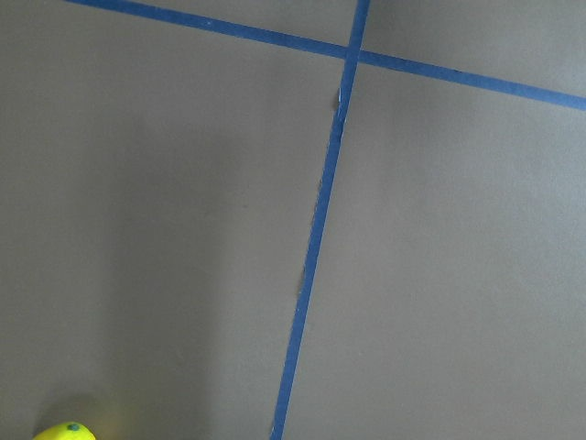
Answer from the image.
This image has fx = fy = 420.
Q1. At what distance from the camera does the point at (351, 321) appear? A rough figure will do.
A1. It's roughly 0.36 m from the lens.

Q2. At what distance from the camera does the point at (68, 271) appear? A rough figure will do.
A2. It's roughly 0.35 m from the lens.

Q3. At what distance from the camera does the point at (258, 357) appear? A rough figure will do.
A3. It's roughly 0.36 m from the lens.

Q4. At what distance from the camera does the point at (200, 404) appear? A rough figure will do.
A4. It's roughly 0.36 m from the lens.

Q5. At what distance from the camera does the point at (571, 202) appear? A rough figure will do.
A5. It's roughly 0.36 m from the lens.

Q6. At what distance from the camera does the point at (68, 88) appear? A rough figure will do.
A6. It's roughly 0.34 m from the lens.

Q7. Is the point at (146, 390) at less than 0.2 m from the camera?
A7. no

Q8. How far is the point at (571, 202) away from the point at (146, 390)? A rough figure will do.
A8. It's about 0.39 m.

